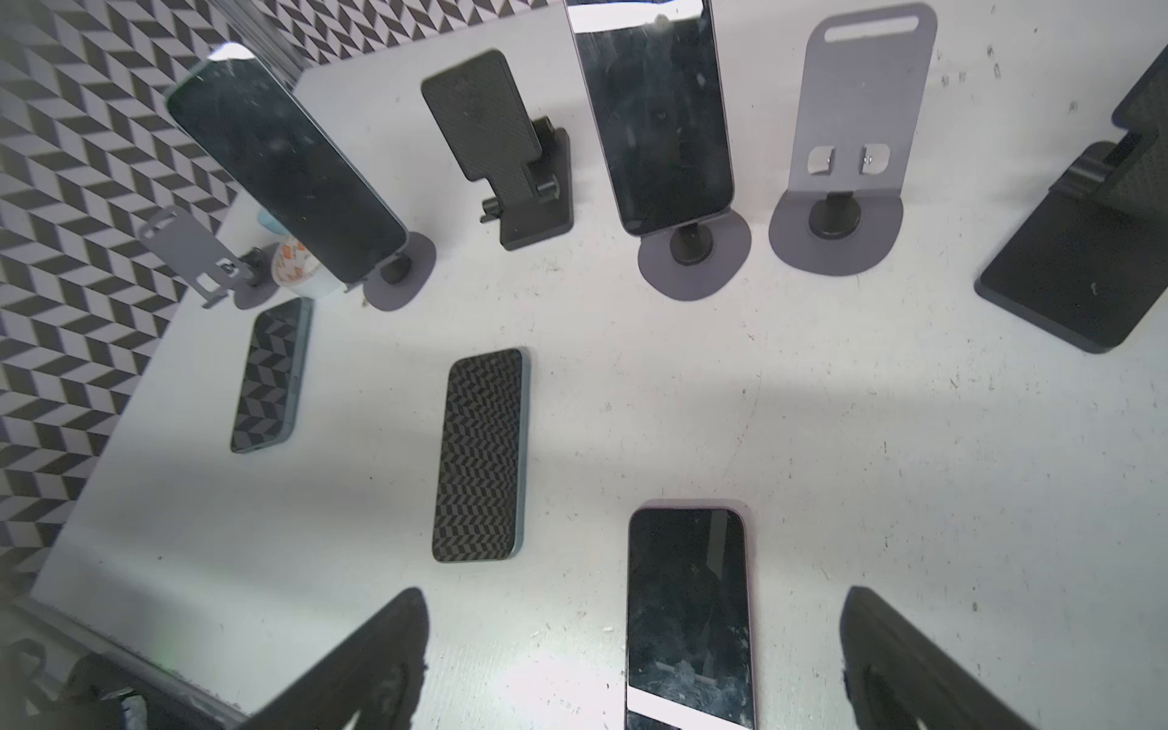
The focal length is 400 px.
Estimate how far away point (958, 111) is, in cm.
27.9
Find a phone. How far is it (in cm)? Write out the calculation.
Pixel: (687, 640)
Opposite edges: (627, 618), (749, 618)
Size in the image = 749 - 627 = 122 px
True size ≈ 6.9 cm
Distance = focal length · true size / size in the image = 400 · 6.9 / 122 = 22.6 cm
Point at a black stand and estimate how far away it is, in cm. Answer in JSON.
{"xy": [1077, 275], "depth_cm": 21.9}
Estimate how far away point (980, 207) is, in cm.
25.5
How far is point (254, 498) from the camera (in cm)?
37.4
